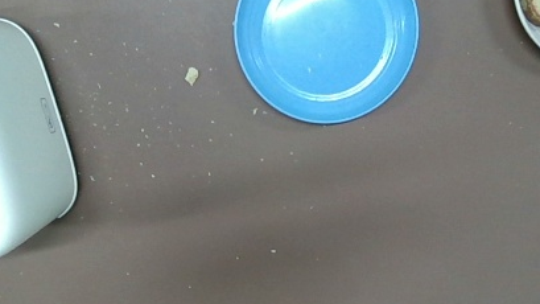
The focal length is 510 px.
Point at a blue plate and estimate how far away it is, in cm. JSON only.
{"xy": [326, 21], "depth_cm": 56.1}
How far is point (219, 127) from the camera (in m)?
0.585
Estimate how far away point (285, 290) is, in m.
0.617
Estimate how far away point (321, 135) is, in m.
0.589
